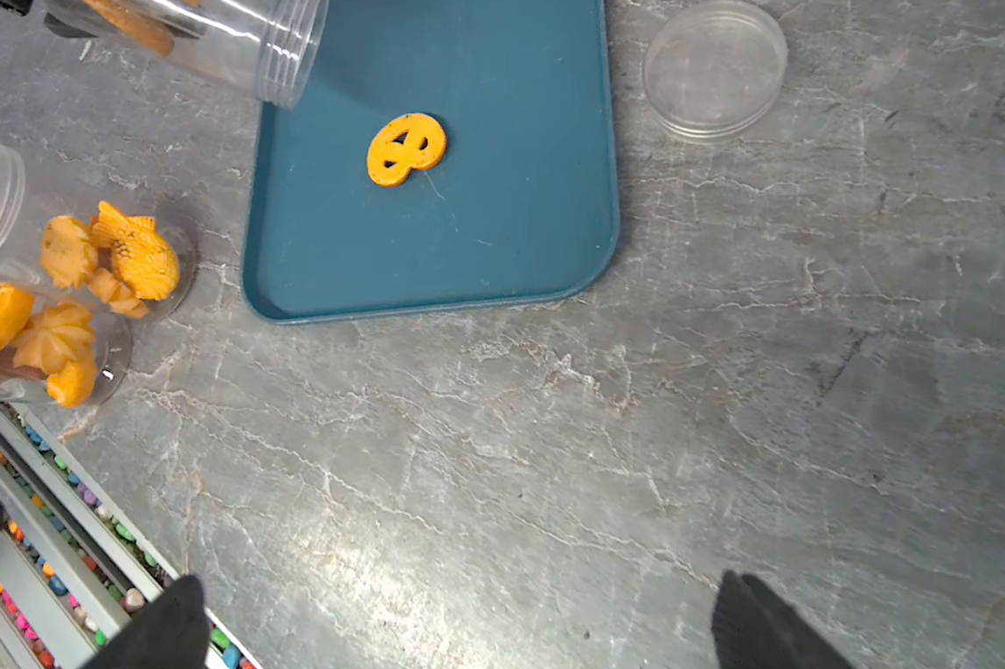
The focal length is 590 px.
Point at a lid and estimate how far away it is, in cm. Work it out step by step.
Position in the image: (714, 60)
Opposite edges: (700, 5), (732, 134)
Size in pixels = sqrt((732 - 700)^2 + (134 - 5)^2) = 133 px
Real size: about 6.7 cm
Depth = focal length * real size / size in pixels = 590 * 6.7 / 133 = 29.7 cm
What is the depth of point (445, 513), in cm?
28.1
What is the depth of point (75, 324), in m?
0.355
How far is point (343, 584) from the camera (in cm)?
28.9
